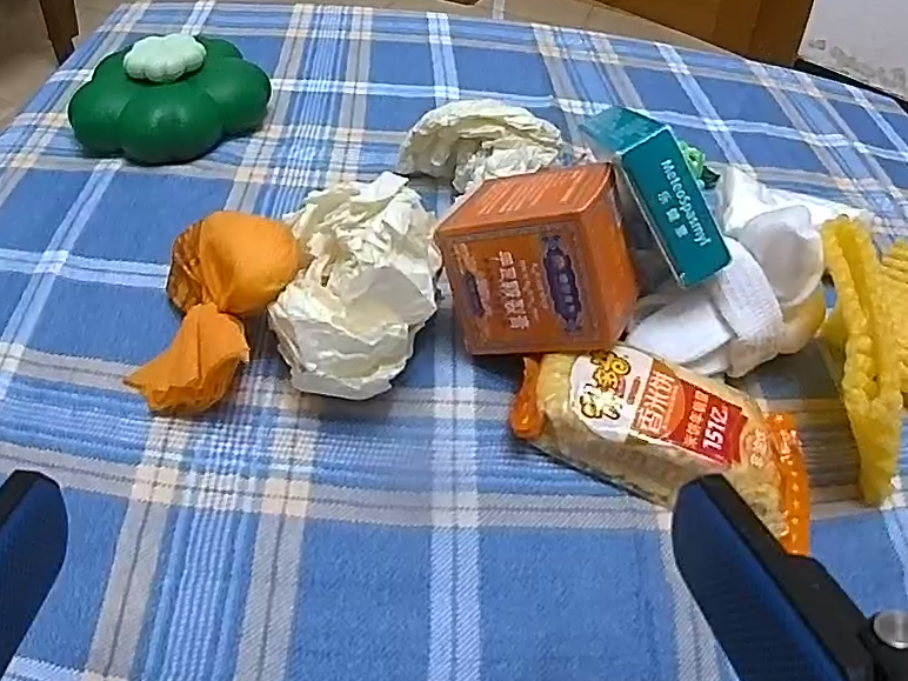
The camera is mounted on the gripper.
Query: Would the teal box at [667, 195] mostly fit inside a crop of the image's left half?
Result: No.
Query: To get the green flower-shaped container at [119, 115] out of the picture by the shortest sideways route, do I slide it right or left?
Result: Left.
